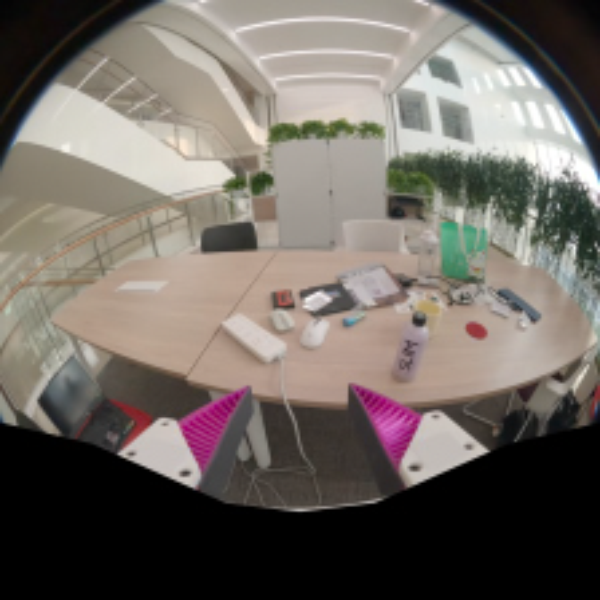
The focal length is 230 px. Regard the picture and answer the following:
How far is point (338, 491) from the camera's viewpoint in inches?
39.41

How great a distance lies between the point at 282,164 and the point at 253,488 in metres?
3.56

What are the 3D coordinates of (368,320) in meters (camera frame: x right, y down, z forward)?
(0.213, 0.068, 0.724)

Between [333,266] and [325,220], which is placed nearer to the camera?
[333,266]

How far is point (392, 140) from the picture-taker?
15.718ft

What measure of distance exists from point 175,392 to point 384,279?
190.1 cm

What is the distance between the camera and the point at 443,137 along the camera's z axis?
4.15 m

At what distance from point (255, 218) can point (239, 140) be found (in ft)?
13.42

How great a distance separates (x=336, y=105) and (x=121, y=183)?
5.80m

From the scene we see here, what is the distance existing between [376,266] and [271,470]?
4.364 feet

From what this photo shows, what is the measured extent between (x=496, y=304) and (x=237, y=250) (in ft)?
5.73

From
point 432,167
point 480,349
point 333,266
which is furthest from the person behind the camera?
point 432,167

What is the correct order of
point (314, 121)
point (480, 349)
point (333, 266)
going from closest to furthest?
point (480, 349)
point (333, 266)
point (314, 121)

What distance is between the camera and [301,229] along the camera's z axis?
10.895 ft

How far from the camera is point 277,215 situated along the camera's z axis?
326.7cm

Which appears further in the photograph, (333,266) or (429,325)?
(333,266)

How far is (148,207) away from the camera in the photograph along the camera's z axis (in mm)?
3126

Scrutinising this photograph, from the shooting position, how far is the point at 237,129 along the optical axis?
4939 millimetres

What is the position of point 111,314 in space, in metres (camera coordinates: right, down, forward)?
(-0.918, 0.077, 0.841)

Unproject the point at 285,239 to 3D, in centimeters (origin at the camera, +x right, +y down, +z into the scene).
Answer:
(-24.3, -88.4, 343.3)

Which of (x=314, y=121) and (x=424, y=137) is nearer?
(x=314, y=121)

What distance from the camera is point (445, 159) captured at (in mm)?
3306

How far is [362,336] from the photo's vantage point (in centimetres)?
65.9
